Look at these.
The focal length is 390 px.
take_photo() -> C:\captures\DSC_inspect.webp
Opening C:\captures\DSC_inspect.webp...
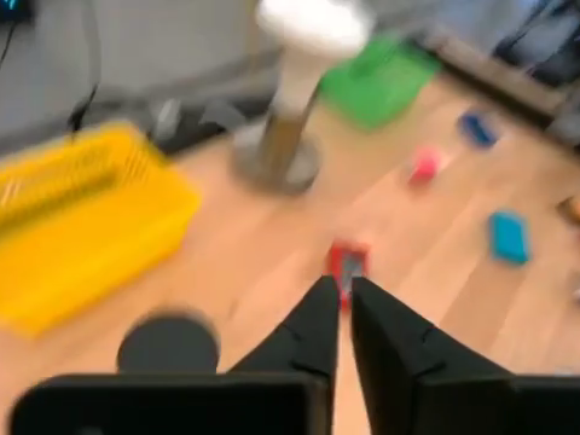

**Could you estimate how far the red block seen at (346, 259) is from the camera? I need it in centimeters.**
35.3

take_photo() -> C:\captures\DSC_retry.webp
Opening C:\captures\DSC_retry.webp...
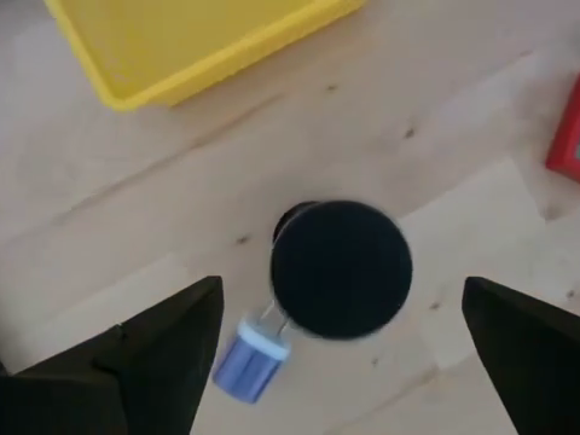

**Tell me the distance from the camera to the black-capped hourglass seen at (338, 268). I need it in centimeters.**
11.7

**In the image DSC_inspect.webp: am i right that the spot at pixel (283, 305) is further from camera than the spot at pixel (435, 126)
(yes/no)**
No

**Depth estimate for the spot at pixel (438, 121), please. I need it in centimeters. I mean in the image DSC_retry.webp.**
22.1

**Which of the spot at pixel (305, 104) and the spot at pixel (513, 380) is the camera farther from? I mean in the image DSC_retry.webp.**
spot at pixel (305, 104)

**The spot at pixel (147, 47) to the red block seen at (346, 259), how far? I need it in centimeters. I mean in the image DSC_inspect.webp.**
213.2

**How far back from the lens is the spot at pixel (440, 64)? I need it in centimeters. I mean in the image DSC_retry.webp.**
22.0

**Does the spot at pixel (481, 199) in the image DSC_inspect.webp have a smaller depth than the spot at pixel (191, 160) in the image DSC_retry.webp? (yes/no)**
No

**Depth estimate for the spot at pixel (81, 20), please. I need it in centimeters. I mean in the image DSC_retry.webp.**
17.1

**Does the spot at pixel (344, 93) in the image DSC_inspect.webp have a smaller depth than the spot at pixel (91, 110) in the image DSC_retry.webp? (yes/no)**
No

